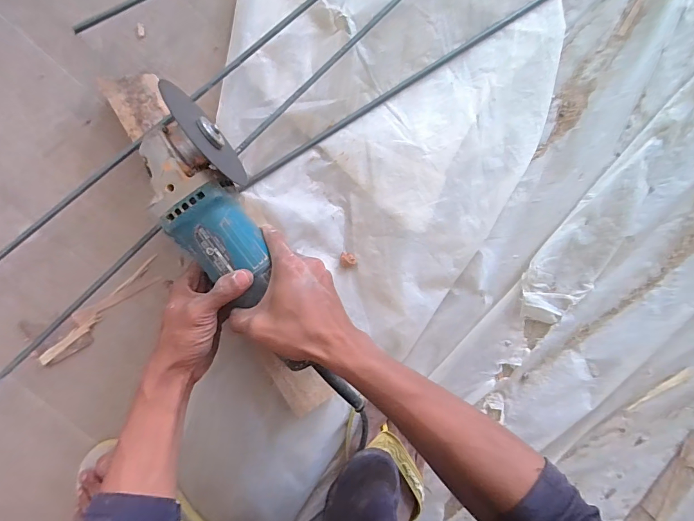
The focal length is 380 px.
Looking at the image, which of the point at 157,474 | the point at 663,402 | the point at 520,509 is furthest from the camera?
the point at 663,402

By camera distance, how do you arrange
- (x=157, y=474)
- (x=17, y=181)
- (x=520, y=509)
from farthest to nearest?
(x=17, y=181) > (x=157, y=474) > (x=520, y=509)

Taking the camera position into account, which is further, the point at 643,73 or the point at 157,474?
the point at 643,73

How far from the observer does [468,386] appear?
46.1cm

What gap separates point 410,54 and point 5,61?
17.75 inches

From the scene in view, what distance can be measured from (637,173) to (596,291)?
15.3 centimetres

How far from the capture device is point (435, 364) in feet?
1.502

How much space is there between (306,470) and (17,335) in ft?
1.172

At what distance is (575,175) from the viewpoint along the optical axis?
0.451 metres

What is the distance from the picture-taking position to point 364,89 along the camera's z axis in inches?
17.37

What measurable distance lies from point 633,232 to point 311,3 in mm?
468

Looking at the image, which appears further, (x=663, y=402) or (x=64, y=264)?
(x=663, y=402)

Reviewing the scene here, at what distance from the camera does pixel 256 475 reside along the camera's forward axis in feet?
1.401

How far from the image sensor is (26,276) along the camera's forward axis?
1.332ft

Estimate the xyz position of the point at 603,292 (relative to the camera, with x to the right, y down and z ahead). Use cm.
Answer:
(32.1, 4.0, 47.4)

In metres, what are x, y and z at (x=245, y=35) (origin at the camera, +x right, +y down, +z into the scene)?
(-0.110, -0.246, 0.413)

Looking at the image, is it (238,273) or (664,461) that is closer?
(238,273)

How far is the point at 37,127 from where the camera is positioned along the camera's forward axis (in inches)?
16.58

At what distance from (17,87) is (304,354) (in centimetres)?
43.6

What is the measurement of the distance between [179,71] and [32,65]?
161mm

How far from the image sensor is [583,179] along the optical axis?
0.456 metres

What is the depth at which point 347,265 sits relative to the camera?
44.3cm

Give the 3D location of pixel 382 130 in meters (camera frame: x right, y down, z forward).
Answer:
(0.041, -0.151, 0.440)
